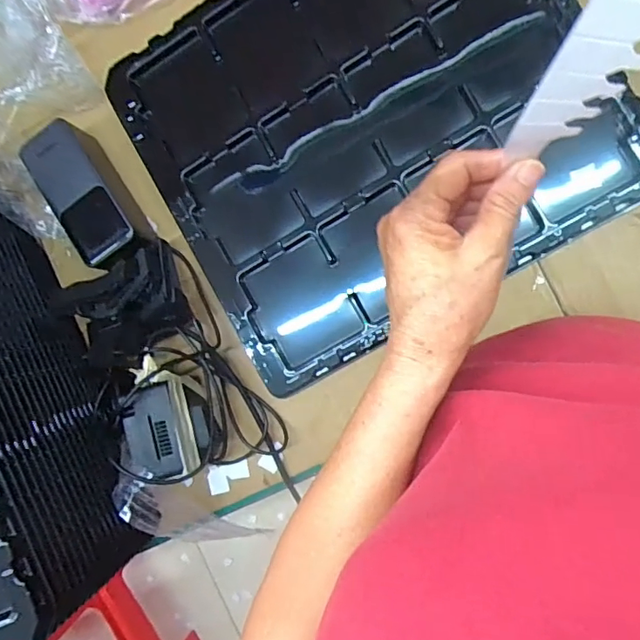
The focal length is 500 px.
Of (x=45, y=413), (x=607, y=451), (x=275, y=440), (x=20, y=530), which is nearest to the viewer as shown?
(x=607, y=451)

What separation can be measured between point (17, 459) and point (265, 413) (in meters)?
0.19

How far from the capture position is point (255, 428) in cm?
46.3

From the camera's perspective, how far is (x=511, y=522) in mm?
163

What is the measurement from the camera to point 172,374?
424 mm

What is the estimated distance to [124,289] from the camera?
1.344 ft

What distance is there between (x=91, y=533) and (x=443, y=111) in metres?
0.44

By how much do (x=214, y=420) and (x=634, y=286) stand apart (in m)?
0.37

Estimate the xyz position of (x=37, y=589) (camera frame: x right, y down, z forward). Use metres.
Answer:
(-0.185, 0.177, 0.331)

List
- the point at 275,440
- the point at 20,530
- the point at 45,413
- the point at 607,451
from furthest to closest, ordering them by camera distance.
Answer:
the point at 275,440
the point at 45,413
the point at 20,530
the point at 607,451

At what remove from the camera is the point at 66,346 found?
1.471 ft

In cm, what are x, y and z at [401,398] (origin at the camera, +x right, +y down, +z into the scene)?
(4.3, 4.2, 26.7)

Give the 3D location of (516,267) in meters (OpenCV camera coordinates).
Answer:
(0.160, -0.043, 0.411)

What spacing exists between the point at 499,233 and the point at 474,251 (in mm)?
17

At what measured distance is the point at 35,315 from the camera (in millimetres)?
426

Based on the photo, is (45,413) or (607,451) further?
(45,413)

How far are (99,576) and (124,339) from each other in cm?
18.5

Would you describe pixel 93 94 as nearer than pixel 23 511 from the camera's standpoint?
No

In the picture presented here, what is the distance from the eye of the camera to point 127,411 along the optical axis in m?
0.41

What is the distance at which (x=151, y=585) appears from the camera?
1265 mm

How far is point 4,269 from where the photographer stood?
422 millimetres

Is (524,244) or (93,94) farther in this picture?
(93,94)

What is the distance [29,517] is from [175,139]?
0.32 metres
